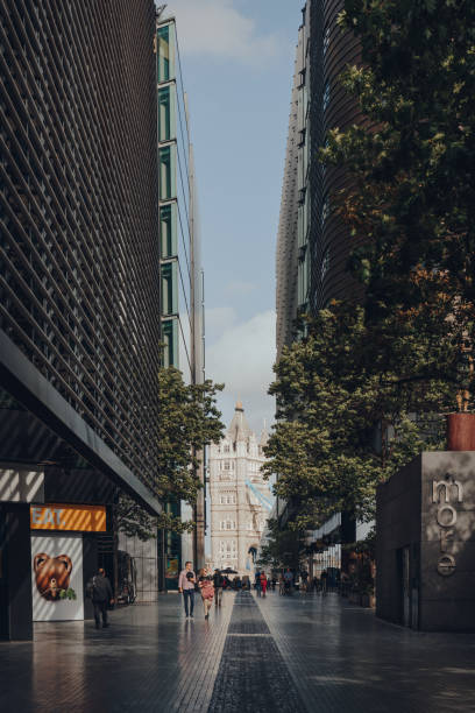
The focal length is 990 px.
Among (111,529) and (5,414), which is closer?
(5,414)

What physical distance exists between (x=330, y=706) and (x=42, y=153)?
9.33 m

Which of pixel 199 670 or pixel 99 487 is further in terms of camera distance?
pixel 99 487

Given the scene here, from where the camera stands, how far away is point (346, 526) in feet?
159

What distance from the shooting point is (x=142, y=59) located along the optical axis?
36062 mm

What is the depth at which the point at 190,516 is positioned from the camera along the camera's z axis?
208ft

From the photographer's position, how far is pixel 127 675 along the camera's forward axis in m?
13.4

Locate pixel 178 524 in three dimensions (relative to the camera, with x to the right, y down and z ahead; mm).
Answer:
(-2566, 7342, 43375)

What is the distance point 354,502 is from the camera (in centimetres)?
3584

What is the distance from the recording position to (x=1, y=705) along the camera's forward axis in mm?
10562

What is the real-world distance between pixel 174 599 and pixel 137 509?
1113 centimetres

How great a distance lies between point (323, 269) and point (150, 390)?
17.6 meters

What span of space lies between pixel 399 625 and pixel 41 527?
963 centimetres

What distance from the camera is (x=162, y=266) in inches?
2293

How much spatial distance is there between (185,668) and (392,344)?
660cm

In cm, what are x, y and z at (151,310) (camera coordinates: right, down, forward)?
(-319, -171, 3703)

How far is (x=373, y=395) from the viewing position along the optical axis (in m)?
35.0

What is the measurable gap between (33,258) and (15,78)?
8.44 ft

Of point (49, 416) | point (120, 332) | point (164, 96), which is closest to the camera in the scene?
point (49, 416)

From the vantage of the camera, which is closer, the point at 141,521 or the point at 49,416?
the point at 49,416

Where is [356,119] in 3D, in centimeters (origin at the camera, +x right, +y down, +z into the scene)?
(508, -1009, 4234)

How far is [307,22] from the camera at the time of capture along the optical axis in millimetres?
71062

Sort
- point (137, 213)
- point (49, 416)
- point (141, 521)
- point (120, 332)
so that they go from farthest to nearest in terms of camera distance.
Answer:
point (141, 521), point (137, 213), point (120, 332), point (49, 416)
